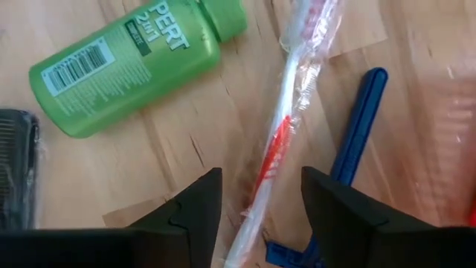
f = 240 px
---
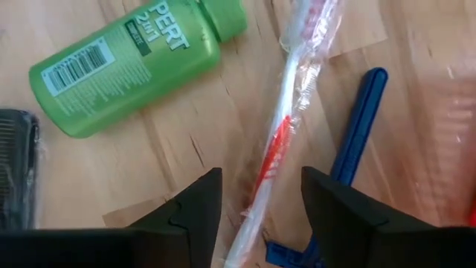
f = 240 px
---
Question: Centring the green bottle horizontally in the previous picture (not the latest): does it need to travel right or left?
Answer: right

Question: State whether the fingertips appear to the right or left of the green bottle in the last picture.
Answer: right

